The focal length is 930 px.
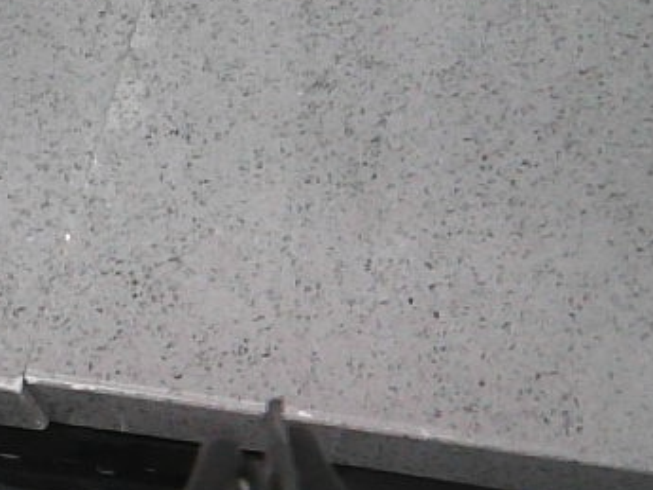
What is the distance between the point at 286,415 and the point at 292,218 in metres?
0.08

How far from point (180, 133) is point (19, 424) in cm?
12.8

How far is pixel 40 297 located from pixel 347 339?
0.11 meters

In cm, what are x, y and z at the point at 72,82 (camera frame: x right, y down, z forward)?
(-10.5, -6.7, 37.9)

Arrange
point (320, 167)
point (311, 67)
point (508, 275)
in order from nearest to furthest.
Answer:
point (508, 275) < point (320, 167) < point (311, 67)

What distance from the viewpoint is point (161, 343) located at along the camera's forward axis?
31.8 cm

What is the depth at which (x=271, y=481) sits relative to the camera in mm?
99

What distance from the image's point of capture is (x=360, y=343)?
321 millimetres

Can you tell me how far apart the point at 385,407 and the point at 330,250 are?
6.3 centimetres

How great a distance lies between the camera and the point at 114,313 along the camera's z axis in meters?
0.32

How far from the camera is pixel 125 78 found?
38.1 centimetres

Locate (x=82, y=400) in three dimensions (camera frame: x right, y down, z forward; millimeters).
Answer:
(-85, 54, 317)

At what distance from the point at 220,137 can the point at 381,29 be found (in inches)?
3.44

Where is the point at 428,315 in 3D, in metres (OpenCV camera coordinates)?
(0.035, 0.024, 0.328)

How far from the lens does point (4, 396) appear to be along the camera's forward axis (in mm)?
313

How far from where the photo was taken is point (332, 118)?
373mm

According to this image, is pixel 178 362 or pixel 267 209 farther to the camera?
pixel 267 209

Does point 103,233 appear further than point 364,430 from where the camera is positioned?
Yes

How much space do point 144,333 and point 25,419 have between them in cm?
5.6

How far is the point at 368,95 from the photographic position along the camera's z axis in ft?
1.25

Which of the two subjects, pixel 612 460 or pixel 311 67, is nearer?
pixel 612 460

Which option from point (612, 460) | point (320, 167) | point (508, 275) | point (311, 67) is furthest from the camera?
point (311, 67)

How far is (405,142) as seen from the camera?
36.7cm
